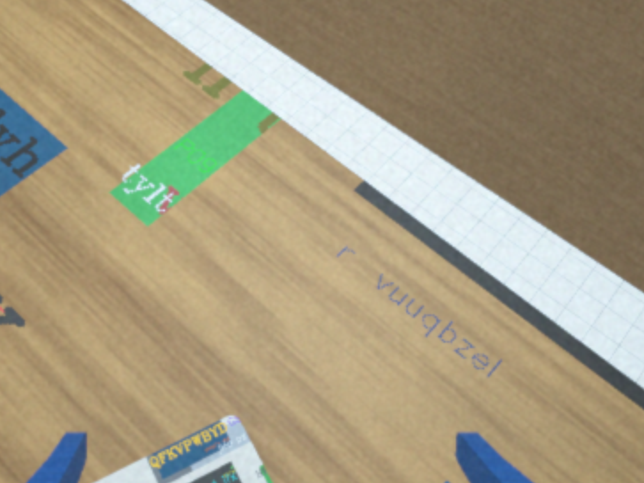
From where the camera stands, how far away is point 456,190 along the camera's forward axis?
29.8cm

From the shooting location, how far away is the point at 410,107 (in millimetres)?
1487

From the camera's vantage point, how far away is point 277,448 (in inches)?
9.32

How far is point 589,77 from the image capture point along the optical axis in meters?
1.587

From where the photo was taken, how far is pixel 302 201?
11.26 inches

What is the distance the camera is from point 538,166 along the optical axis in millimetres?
1450

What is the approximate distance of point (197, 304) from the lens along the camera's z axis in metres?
0.258

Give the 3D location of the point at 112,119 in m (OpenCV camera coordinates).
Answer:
(-0.084, -0.049, 0.294)

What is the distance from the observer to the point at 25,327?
24.5 centimetres

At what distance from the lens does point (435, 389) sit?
0.254 meters
